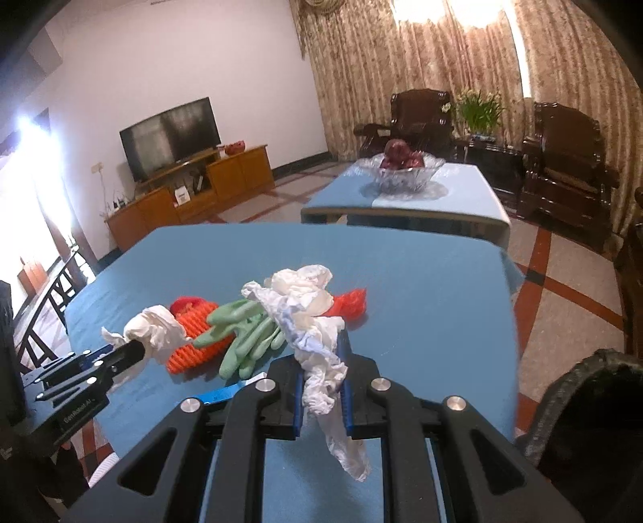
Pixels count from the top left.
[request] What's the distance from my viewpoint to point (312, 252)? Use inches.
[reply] 19.0
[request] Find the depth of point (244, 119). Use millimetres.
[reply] 2703
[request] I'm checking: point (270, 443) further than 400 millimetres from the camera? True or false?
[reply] False
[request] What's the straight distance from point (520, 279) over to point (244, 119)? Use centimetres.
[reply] 341.7
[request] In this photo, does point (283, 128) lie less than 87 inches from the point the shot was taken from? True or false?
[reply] False
